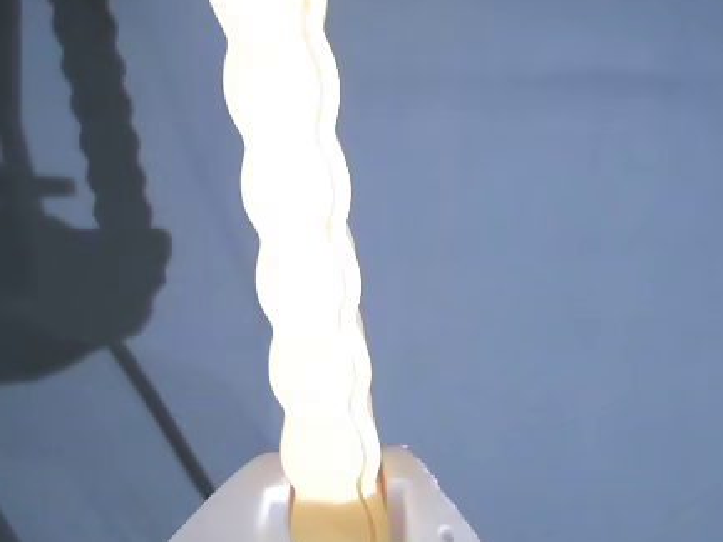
Please report the distance between the lens and the surface at (628,310). 23.3 centimeters
Depth estimate for the surface at (502,288), please. 23.3 centimeters
Can you tell how far the surface at (352,92) is from the camera? 22.4 centimeters
